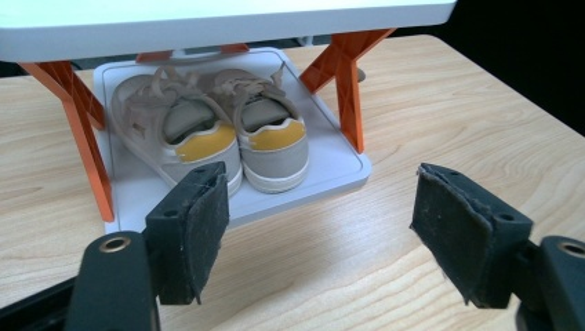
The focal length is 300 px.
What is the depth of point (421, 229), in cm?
9.8
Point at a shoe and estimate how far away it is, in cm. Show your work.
Pixel: (249, 95)
Edge pixels: (238, 136), (299, 114)
Size in pixels = √((299 − 238)² + (136 − 114)²) = 65 px
Physical size ≈ 5.5 cm
Distance = focal length × physical size / size in pixels = 300 × 5.5 / 65 = 25.4 cm
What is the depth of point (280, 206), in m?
0.26
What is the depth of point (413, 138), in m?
0.36
